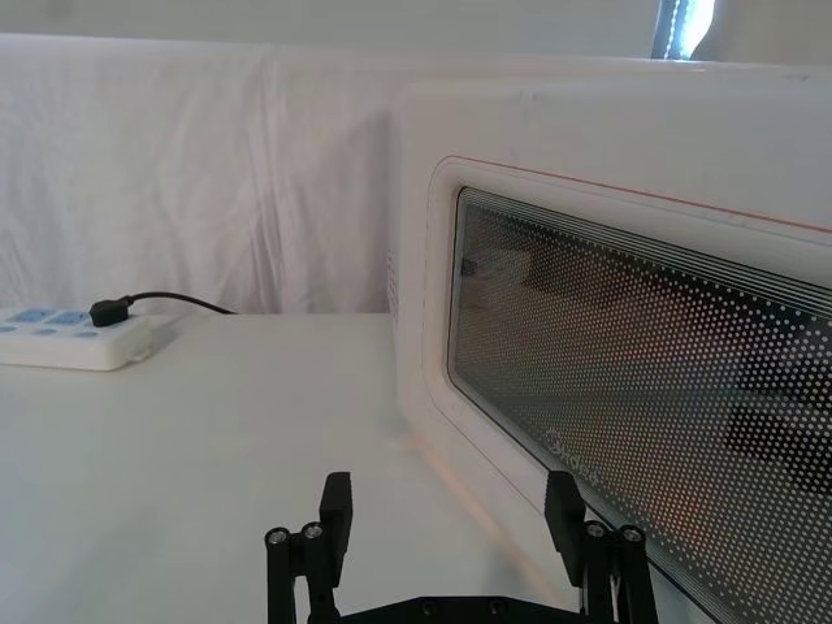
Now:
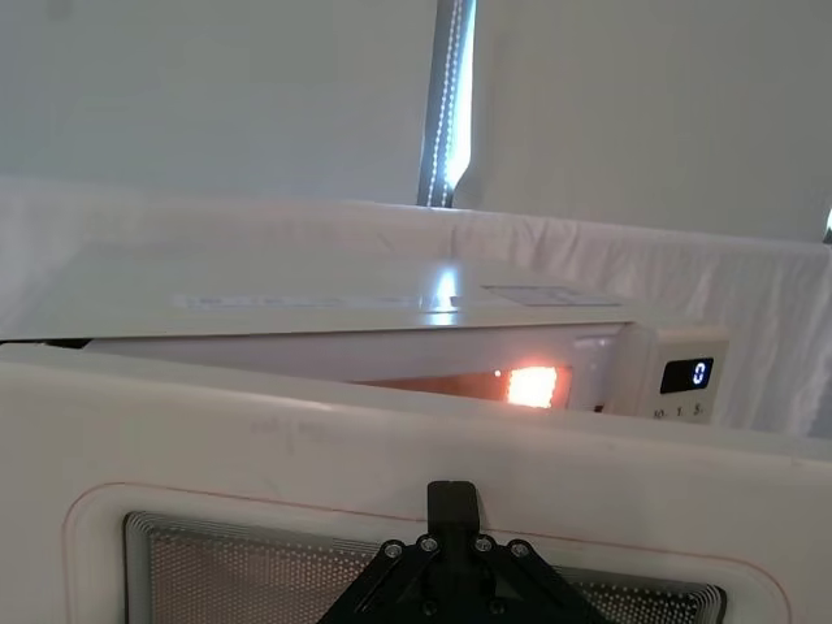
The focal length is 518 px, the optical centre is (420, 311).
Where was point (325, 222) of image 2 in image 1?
[571, 76]
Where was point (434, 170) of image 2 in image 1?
[670, 38]
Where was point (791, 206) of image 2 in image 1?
out of view
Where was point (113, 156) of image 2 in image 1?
[386, 45]
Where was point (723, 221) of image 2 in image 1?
out of view
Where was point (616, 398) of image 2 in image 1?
out of view
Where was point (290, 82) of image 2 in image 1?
out of view
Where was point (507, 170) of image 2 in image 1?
[756, 29]
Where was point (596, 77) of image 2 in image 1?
out of view
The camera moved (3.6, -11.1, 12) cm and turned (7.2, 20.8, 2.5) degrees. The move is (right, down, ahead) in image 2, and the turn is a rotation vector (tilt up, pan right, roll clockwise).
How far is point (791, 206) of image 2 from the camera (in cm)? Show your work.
Match in image 1: out of view, so can't triangulate
Depth by eye ≈ 107.6 cm
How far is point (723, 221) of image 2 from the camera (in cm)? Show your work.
Match in image 1: out of view, so can't triangulate
Depth by eye ≈ 103.3 cm
